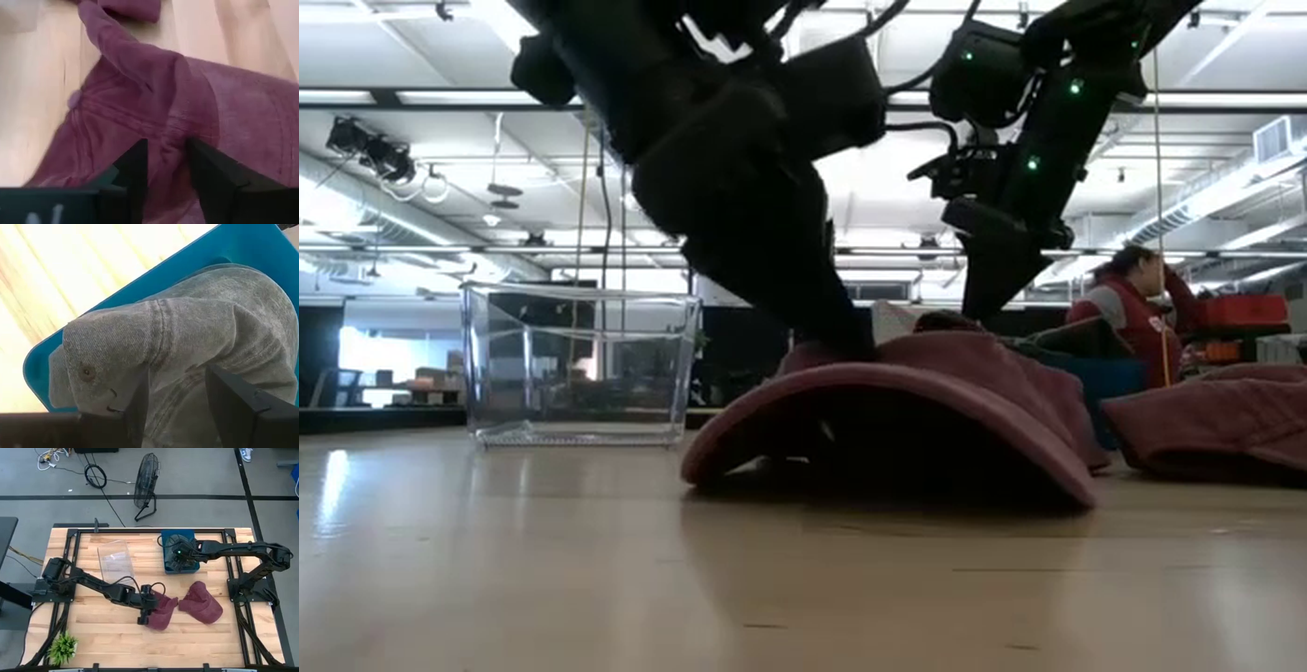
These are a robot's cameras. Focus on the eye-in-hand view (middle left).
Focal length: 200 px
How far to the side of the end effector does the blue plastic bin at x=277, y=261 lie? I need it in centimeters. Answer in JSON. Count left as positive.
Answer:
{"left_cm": -12}
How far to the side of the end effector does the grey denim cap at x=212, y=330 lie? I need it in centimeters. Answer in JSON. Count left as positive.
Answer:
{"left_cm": -2}
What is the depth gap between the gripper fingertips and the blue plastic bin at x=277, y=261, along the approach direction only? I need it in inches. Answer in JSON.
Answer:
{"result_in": 5}
